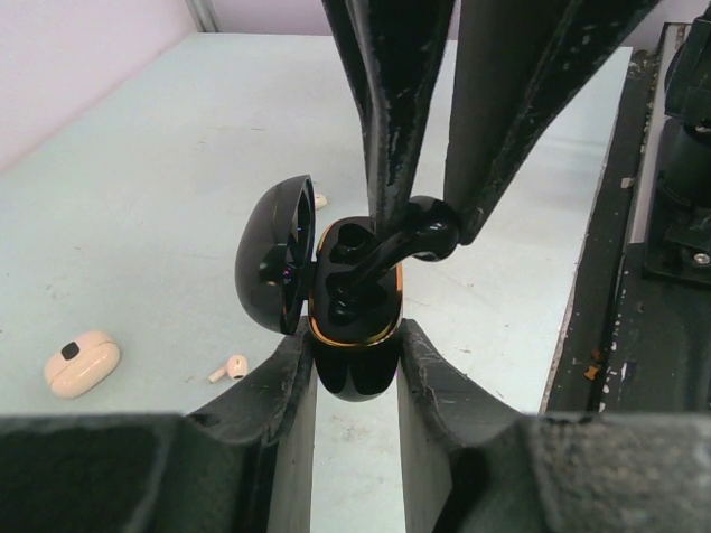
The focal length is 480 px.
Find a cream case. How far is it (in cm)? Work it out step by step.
Pixel: (81, 364)
Edge pixels: (68, 345), (95, 383)
Span in pixels = sqrt((95 - 68)^2 + (383 - 345)^2) = 47 px
Physical span: about 3.7 cm
Distance from the camera = focal length * physical span / span in pixels = 480 * 3.7 / 47 = 37.8 cm
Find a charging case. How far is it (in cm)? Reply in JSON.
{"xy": [354, 336], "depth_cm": 11.1}
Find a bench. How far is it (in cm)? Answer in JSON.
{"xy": [117, 202], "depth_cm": 53.5}
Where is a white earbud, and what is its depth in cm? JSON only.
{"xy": [228, 366], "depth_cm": 35.7}
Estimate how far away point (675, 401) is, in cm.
28.9
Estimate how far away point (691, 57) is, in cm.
29.8
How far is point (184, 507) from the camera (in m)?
0.04
